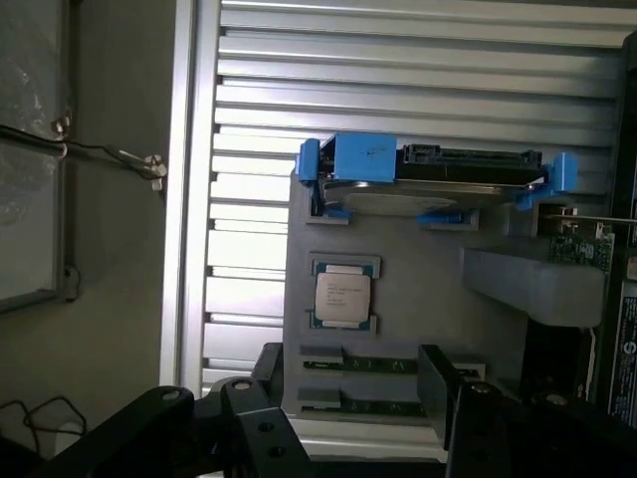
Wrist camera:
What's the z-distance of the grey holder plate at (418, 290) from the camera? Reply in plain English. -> The z-distance from the camera to the grey holder plate at (418, 290) is 320 mm.
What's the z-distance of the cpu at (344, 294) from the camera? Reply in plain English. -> The z-distance from the camera to the cpu at (344, 294) is 308 mm.
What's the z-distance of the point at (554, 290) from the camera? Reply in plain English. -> The z-distance from the camera to the point at (554, 290) is 182 mm.
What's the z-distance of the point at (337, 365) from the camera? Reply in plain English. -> The z-distance from the camera to the point at (337, 365) is 304 mm.
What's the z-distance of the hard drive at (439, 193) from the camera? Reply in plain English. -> The z-distance from the camera to the hard drive at (439, 193) is 184 mm.
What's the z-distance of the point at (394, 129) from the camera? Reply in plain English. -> The z-distance from the camera to the point at (394, 129) is 323 mm.
